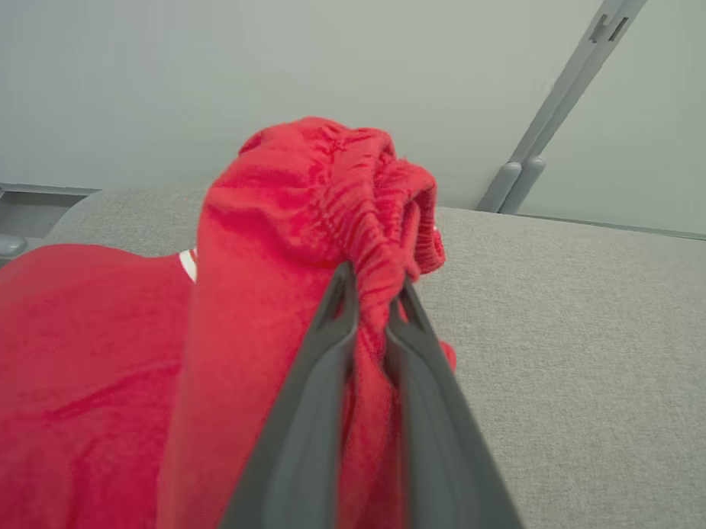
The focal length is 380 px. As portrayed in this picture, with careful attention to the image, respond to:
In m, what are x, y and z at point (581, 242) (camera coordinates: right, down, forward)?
(0.247, -0.024, 0.395)

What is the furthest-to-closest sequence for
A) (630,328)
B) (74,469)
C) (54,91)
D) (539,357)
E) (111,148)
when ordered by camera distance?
(111,148) > (54,91) > (630,328) > (539,357) > (74,469)

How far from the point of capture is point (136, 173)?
622mm

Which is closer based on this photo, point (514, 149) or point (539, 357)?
point (539, 357)

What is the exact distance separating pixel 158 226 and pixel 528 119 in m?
0.554

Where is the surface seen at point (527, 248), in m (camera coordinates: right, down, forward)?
(0.176, -0.016, 0.372)

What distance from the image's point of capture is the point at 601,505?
241mm

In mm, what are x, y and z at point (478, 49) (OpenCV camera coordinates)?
(169, -290, 486)

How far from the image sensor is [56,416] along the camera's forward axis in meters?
0.226

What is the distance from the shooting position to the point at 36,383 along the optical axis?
23.4cm

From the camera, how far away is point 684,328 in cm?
33.8

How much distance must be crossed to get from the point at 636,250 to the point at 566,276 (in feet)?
0.400

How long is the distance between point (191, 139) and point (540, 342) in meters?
0.552

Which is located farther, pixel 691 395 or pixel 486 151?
pixel 486 151

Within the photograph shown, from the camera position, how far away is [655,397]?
0.291 meters

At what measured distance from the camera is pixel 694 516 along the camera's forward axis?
24.5 cm

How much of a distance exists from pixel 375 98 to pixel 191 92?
25.9 centimetres

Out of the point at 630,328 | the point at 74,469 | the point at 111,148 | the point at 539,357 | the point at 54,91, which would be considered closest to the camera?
the point at 74,469

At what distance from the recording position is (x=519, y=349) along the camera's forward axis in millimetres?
297

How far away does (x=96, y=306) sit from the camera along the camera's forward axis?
26.1cm

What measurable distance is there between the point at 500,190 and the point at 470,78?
23.9 centimetres

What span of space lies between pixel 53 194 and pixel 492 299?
0.758m
